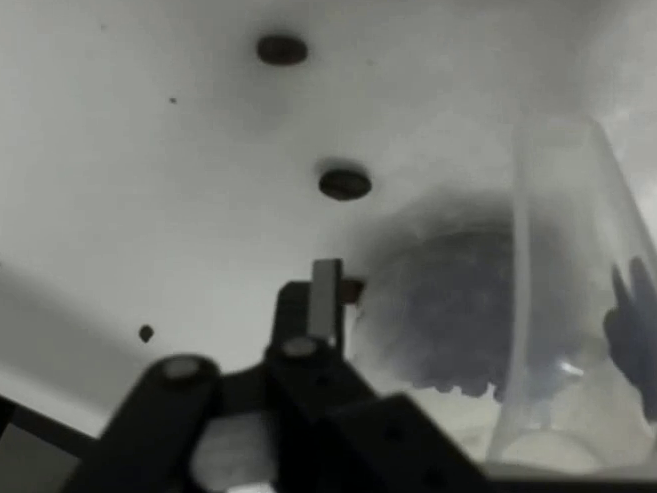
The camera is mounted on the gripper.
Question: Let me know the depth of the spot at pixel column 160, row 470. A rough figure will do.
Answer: approximately 9 centimetres

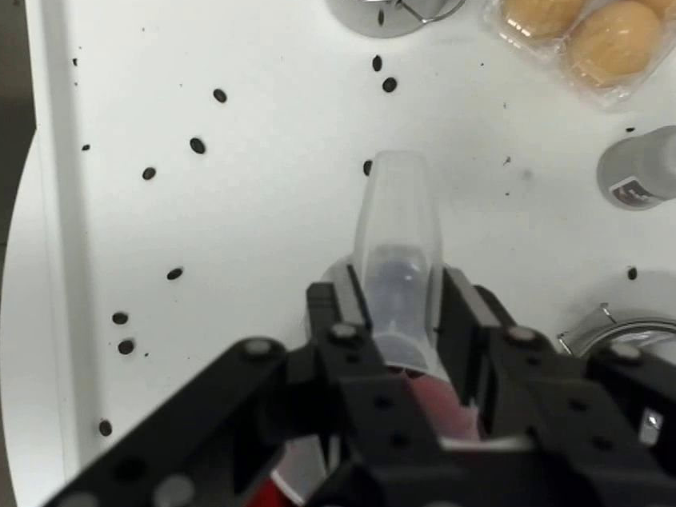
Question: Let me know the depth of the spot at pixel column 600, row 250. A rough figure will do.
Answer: approximately 39 centimetres

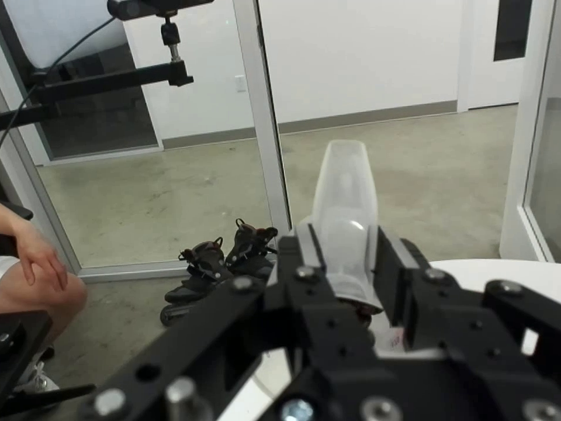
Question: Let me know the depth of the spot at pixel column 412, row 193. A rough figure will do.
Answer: approximately 245 centimetres

